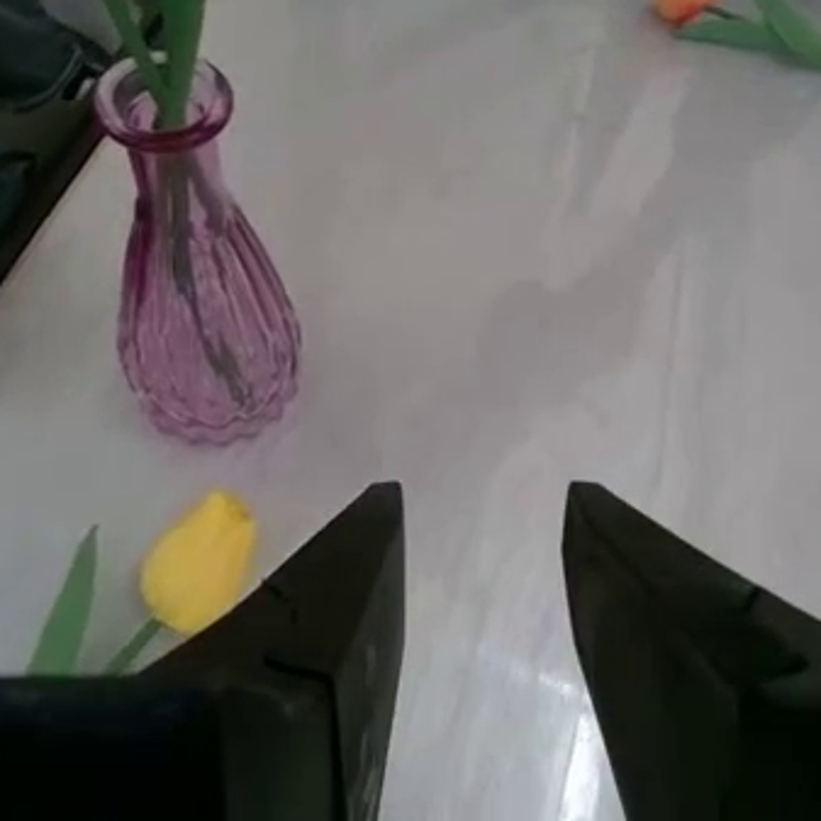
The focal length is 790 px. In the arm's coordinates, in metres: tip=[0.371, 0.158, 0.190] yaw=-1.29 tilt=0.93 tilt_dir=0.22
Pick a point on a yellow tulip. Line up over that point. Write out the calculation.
Yellow tulip: at (200, 561)
Where the gripper would land: (392, 739)
Offset right in the picture ≈ -0.068 m
Offset up in the picture ≈ 0.049 m
Picture right, in the arm's axes = (cos(yaw), sin(yaw)) = (cos(-1.29), sin(-1.29)) = (0.277, -0.961)
Picture up, in the arm's axes = (-sin(yaw), cos(yaw)) = (0.961, 0.277)
Move = offset right * picture right + offset up * picture up = -0.068 * (0.277, -0.961) + 0.049 * (0.961, 0.277) = (0.028, 0.079) m
New position = tip + move = (0.371, 0.158) + (0.028, 0.079) = (0.399, 0.237) m
Length of the move = sqrt(0.028^2 + 0.079^2) = 0.084 m
Already lined up (within 0.02 m)? 0.084 >= 0.02, so no
